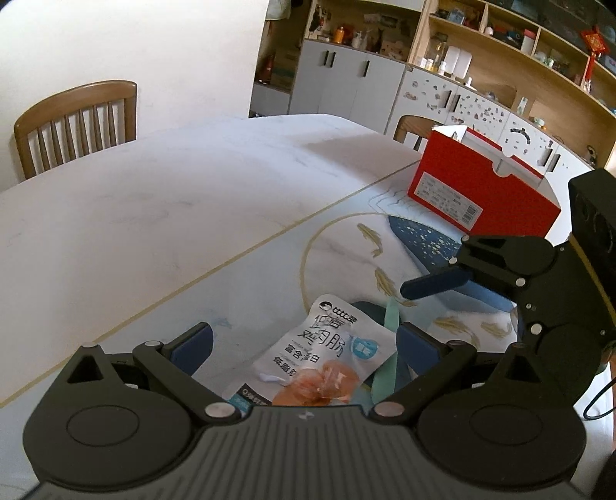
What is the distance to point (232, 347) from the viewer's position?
176 millimetres

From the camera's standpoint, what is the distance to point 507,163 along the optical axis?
1.566 feet

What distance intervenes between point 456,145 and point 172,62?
3.386 ft

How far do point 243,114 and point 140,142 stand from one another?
3.403ft

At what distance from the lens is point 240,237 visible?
0.257 m

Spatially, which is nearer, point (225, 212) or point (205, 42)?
point (225, 212)

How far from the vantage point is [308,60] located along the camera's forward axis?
2.151 metres

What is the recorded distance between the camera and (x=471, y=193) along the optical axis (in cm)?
33.4

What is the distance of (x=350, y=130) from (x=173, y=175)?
0.429 metres

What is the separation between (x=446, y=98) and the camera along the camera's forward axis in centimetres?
163.6

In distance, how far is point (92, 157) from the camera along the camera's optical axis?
1.025 ft

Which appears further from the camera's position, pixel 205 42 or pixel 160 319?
pixel 205 42

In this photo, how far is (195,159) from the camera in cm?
35.1

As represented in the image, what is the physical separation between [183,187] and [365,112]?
7.187 feet

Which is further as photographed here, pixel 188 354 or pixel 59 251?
pixel 59 251

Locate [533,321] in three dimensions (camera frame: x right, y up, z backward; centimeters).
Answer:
(13.4, -3.7, -12.6)

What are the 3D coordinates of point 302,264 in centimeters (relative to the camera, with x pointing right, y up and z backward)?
(-0.1, -0.5, -24.7)

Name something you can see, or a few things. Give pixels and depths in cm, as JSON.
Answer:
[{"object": "table", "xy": [154, 200], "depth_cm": 27.0}, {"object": "white snack pouch", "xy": [327, 354], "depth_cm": 16.8}, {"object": "red box", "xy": [481, 189], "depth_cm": 32.1}]
